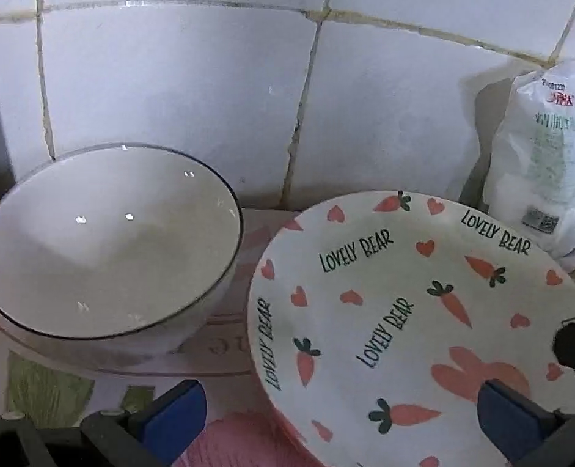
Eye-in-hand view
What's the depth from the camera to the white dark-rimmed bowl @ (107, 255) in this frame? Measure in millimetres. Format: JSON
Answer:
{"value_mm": 248}
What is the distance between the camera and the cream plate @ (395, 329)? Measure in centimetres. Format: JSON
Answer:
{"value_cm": 23.7}
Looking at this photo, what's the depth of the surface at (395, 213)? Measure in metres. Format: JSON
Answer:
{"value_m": 0.281}
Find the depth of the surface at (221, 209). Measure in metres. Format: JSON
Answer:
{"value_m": 0.216}
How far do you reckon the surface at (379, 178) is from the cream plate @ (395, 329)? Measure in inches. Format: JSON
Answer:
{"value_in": 4.5}
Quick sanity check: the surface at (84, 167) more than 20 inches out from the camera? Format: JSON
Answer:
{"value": false}
